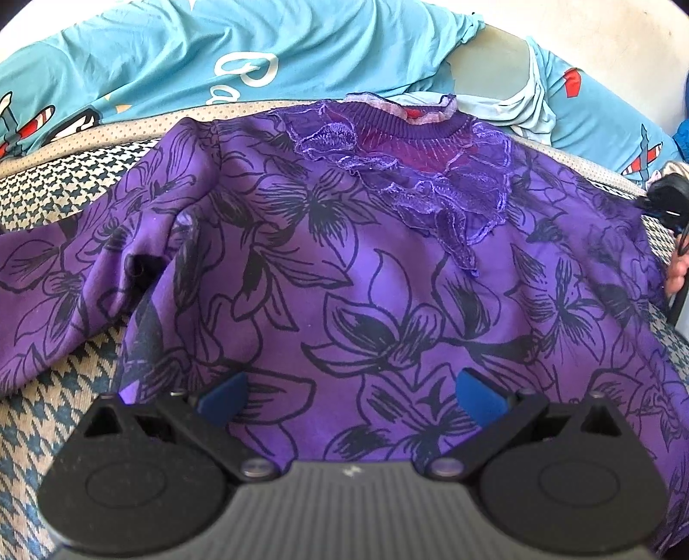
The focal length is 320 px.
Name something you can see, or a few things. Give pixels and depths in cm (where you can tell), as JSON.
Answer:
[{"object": "houndstooth mattress", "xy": [52, 190]}, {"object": "blue printed sheet", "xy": [172, 56], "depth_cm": 23.6}]

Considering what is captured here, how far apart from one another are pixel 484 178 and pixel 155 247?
273 millimetres

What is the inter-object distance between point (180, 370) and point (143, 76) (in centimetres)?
34.2

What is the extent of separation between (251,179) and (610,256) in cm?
31.4

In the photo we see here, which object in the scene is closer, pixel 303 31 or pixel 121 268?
pixel 121 268

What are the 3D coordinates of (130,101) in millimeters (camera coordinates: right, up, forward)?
(-254, 226, 251)

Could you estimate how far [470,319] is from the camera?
0.188 metres

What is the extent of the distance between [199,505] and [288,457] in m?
0.094

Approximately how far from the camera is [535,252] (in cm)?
23.0

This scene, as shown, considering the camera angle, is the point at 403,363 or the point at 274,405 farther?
the point at 403,363

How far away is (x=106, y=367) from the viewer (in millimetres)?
143

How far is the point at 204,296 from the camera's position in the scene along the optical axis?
15.4 centimetres

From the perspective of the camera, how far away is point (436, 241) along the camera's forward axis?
221 millimetres

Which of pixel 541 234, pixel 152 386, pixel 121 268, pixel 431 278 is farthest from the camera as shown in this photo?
pixel 541 234

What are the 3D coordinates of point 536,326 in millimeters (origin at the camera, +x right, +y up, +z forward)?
(128, -20, 197)

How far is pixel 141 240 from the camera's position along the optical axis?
139 mm

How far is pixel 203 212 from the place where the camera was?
0.163 metres

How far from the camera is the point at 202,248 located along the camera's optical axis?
0.154m
